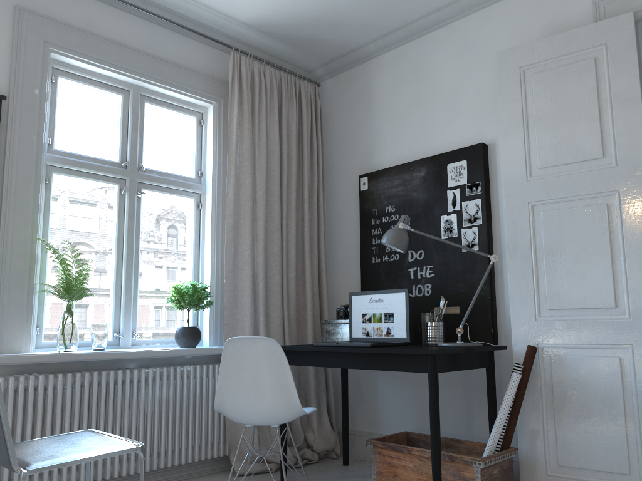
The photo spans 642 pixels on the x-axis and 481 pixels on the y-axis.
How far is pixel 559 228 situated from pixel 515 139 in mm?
535

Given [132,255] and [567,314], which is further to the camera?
[132,255]

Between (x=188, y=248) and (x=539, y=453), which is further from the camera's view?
(x=188, y=248)

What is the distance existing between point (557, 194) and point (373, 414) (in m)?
1.81

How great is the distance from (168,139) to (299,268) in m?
1.22

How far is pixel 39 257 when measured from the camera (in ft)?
9.53

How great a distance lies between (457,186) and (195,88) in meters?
1.79

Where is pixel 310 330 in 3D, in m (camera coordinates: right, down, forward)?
(-0.07, 0.53, 3.67)

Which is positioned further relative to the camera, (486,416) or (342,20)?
(342,20)

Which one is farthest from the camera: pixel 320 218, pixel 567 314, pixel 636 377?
pixel 320 218

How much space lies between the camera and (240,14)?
138 inches

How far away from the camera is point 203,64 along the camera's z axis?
3.69 metres

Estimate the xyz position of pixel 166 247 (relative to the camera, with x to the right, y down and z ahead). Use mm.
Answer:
(-970, -19, 3491)

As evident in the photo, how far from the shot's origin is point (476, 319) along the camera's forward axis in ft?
10.2

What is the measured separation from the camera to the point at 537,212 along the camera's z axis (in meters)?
2.83

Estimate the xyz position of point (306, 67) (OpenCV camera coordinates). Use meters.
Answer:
(-0.11, -1.39, 4.22)

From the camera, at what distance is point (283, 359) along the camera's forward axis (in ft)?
8.42

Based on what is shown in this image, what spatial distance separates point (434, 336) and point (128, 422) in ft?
5.59

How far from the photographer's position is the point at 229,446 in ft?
10.8

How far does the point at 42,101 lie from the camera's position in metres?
2.92

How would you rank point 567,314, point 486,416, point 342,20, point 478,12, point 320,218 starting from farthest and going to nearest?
point 320,218 > point 342,20 > point 478,12 > point 486,416 > point 567,314

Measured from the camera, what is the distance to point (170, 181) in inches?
138

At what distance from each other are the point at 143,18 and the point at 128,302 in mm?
1737
